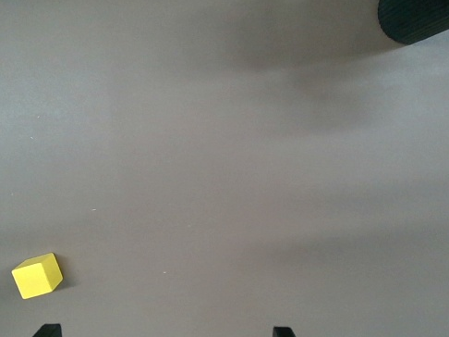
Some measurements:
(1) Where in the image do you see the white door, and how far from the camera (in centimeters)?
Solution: No white door in this image.
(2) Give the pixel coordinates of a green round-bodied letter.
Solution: Not visible.
(3) Any yellow block in view? Return a boolean.
Solution: True
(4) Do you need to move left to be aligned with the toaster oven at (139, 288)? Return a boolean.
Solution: Toaster oven not found.
